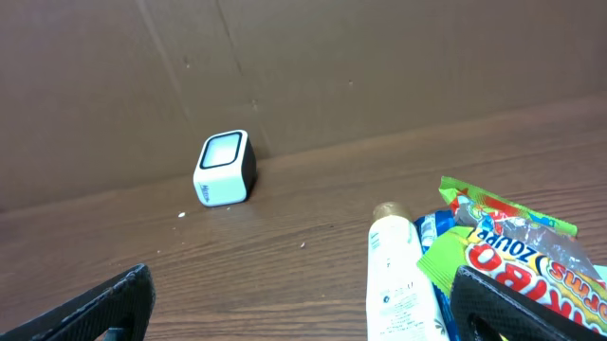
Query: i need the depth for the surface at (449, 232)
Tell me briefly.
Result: The distance between the lens and the surface at (449, 232) is 223 millimetres.
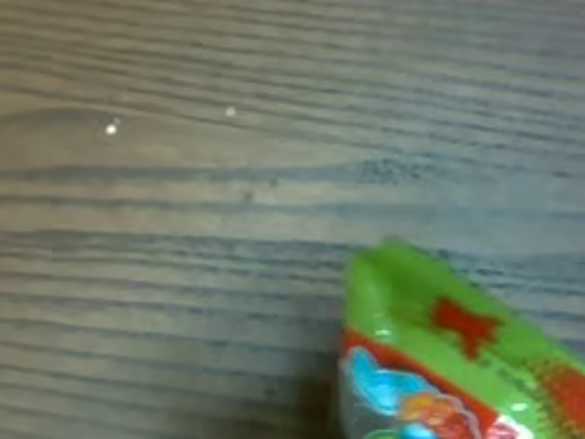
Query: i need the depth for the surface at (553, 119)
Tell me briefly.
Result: The distance between the lens and the surface at (553, 119) is 235 millimetres.
